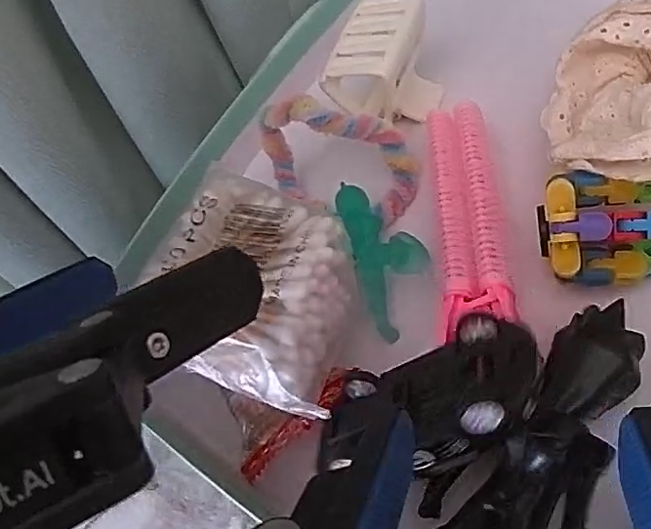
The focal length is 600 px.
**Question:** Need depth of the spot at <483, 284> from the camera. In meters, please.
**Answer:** 0.185m

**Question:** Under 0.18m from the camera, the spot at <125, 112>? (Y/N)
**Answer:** N

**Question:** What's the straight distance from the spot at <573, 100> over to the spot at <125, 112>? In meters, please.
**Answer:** 0.213m

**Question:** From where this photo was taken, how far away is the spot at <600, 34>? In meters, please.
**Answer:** 0.181m

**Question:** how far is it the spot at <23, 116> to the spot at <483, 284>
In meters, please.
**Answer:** 0.212m

